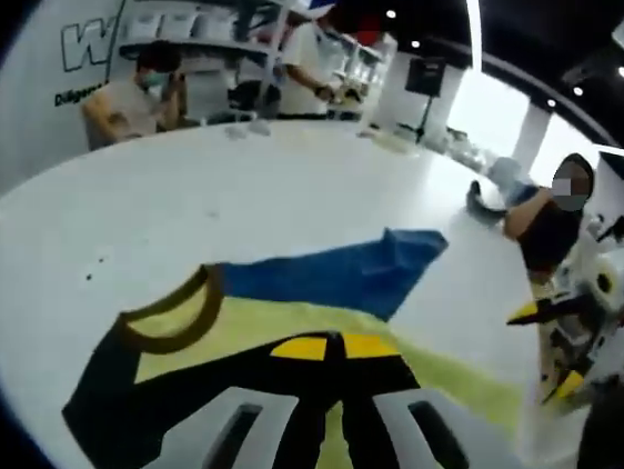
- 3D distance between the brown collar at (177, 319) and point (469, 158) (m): 3.466
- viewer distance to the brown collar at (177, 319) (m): 0.205
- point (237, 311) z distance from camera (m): 0.236
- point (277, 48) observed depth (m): 1.788
